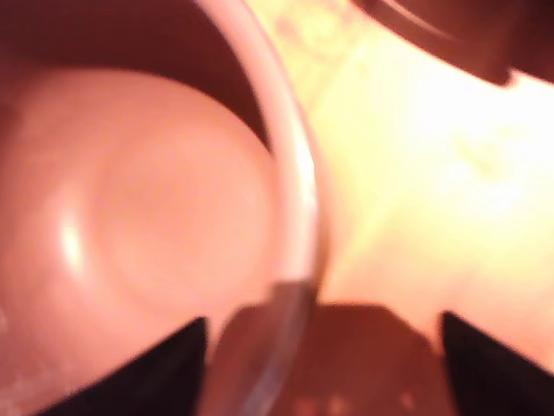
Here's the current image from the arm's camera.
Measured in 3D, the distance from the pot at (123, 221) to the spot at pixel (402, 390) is 5.8 inches.
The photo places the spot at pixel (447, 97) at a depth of 9.2 inches.
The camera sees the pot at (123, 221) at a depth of 9.8 inches.
